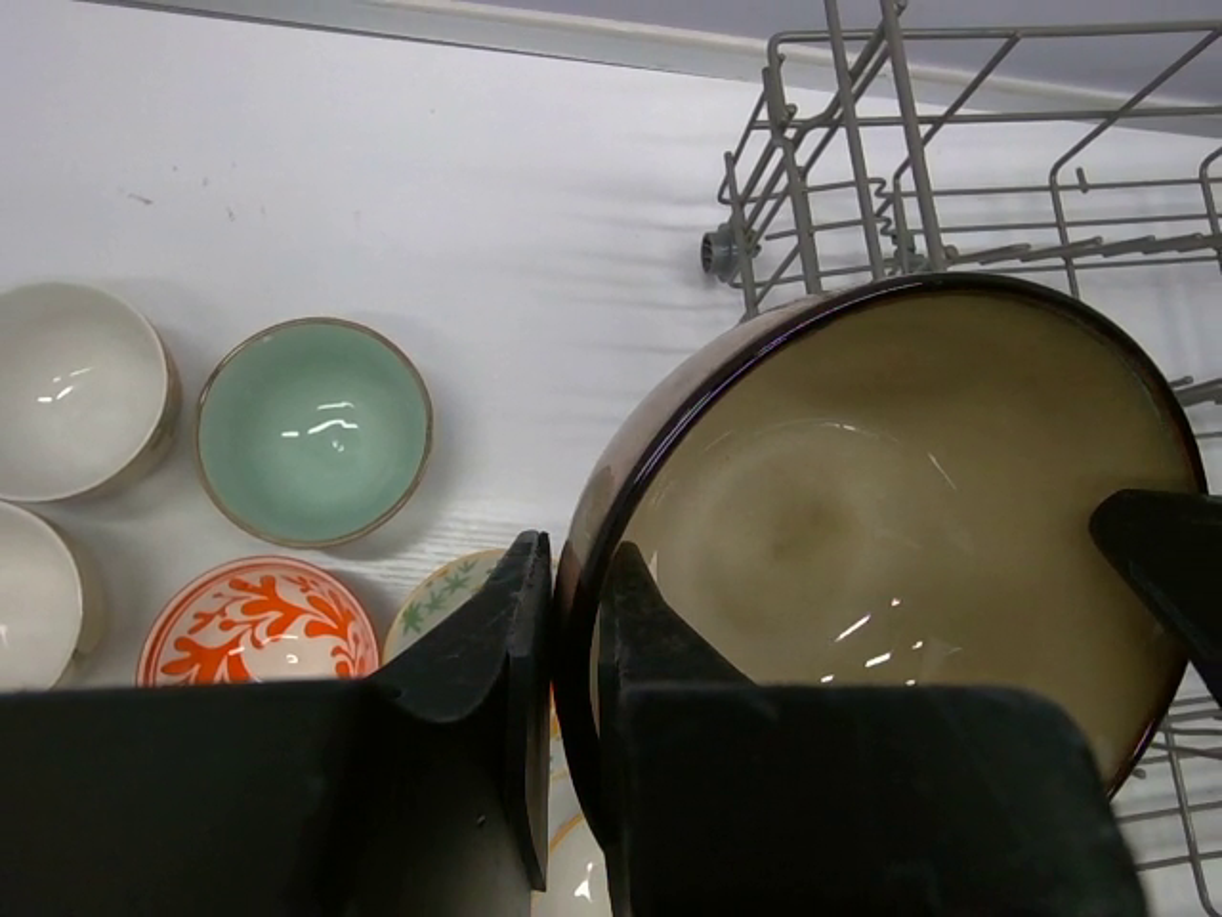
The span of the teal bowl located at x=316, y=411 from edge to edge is 11.8 centimetres.
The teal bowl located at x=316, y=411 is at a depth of 41.8 centimetres.
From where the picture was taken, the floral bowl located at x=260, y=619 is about 40.4 centimetres away.
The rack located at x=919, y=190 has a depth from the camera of 23.7 centimetres.
